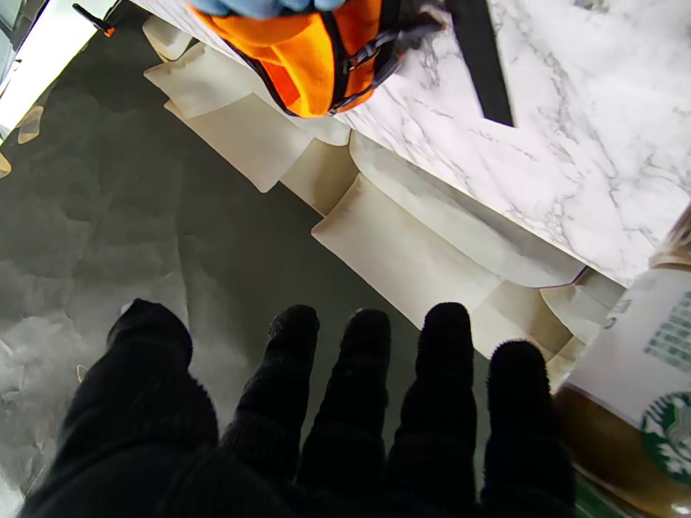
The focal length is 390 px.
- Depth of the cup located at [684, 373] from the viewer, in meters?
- 0.100 m
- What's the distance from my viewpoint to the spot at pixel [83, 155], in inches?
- 33.4 in
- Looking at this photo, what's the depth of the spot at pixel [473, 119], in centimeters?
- 29.9 cm
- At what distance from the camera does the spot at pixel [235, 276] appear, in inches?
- 27.8 in
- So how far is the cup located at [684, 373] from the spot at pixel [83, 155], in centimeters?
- 103.4 cm
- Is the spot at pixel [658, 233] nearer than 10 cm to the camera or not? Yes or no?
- no
